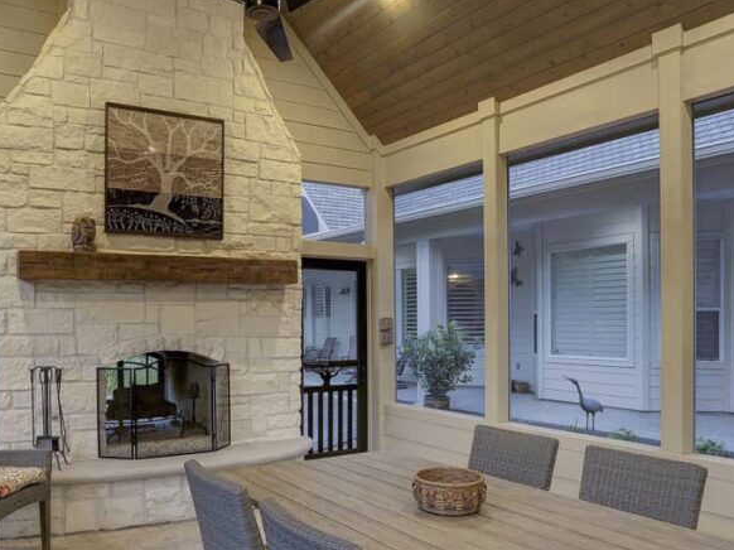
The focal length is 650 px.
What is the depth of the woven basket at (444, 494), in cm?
226.2
